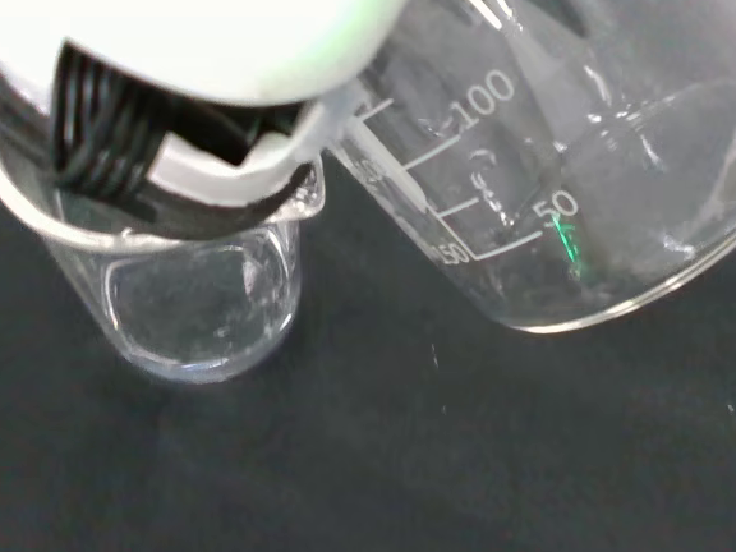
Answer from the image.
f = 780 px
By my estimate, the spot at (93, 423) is 24.3 cm from the camera.
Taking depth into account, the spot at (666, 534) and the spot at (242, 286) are 15.5 cm apart.
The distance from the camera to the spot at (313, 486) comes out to 23.9 cm.
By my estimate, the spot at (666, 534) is 23.8 cm from the camera.
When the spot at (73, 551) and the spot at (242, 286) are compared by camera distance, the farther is the spot at (242, 286).
